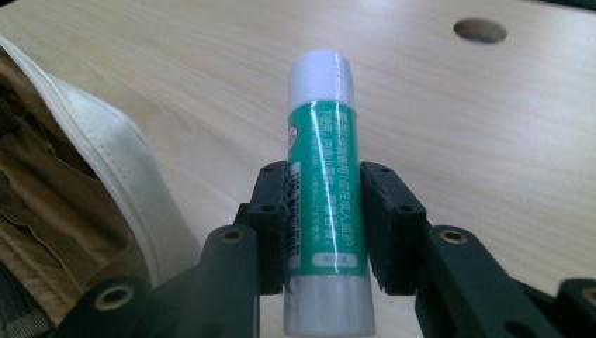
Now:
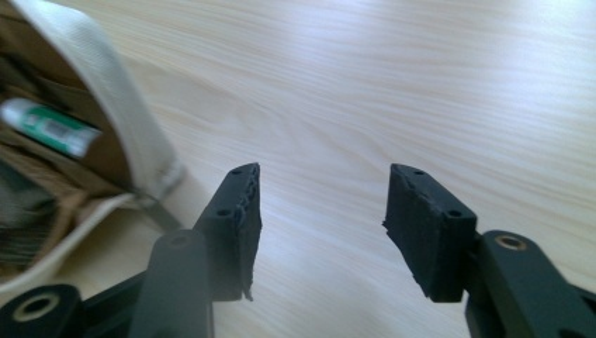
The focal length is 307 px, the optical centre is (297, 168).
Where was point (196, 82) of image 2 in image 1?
[217, 141]
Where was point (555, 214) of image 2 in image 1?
out of view
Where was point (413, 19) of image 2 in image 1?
[463, 92]
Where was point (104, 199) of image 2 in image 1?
hidden
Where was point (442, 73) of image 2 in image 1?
[497, 168]
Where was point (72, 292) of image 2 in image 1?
on the gripper
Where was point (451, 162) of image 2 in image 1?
hidden
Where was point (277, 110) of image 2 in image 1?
hidden
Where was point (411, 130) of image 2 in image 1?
hidden
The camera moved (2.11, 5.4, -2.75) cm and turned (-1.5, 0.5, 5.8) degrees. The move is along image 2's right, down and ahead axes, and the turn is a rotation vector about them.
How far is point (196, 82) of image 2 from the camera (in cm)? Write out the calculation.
Same point in image 1: (217, 141)
Lens distortion: small
Without the rotation = (217, 141) rotated by (1.5, -0.5, -5.8) degrees = (211, 141)
Shift in y = 141 − 82 = 59 px
Pixels from centre = 141 − 168 = -27 px
Depth = (focal length × move down − pixels from centre × move ahead) ÷ shift = (307 × 5.4 − (-27) × (-2.75)) ÷ 59 = (1657.8 − 74.25) ÷ 59 = 1583.55 ÷ 59 = 26.8 cm
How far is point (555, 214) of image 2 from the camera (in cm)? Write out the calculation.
Same point in image 1: out of view, so can't triangulate
Depth by eye ≈ 16.5 cm
